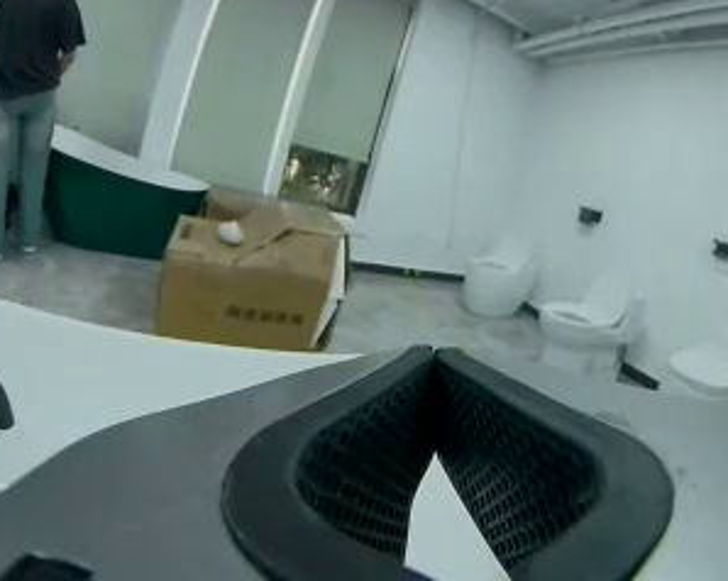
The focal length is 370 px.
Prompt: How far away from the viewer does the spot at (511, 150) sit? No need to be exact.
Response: 128 in

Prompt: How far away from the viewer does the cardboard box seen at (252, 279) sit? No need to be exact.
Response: 64 in

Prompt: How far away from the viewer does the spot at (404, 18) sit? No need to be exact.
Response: 103 in

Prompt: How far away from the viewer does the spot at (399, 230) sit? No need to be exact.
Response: 131 in

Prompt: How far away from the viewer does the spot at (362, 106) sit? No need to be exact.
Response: 113 in

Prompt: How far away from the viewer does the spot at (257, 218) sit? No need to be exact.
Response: 74 in

